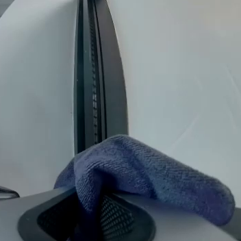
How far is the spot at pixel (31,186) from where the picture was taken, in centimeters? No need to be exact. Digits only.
14
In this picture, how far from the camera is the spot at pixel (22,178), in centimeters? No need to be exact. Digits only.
14
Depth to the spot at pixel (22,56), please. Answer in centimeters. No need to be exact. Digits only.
17
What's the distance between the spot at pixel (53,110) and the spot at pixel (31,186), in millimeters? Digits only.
192
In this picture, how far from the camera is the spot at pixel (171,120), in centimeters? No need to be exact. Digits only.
16
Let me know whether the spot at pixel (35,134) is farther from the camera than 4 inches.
Yes.
